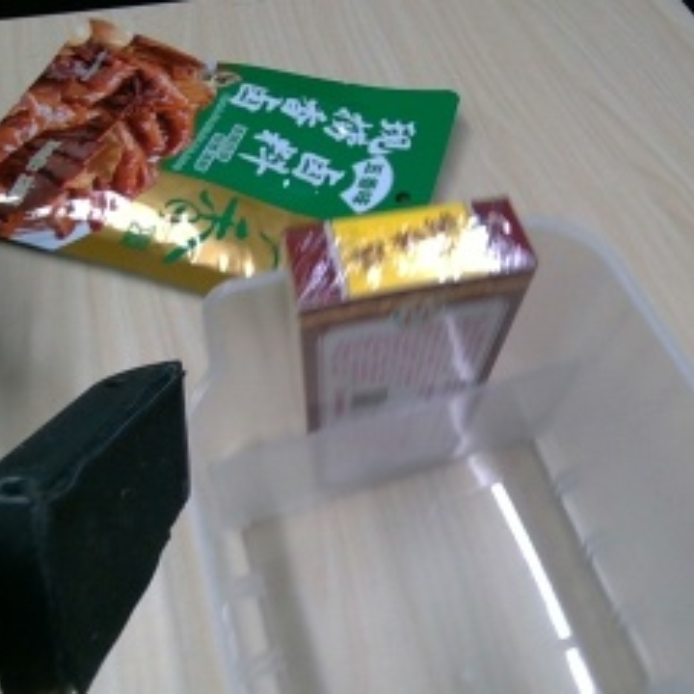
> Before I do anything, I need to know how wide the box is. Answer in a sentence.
The box has a width of 59 mm.
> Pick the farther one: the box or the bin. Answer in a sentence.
Out of the box and the bin, the one further from the camera is the bin.
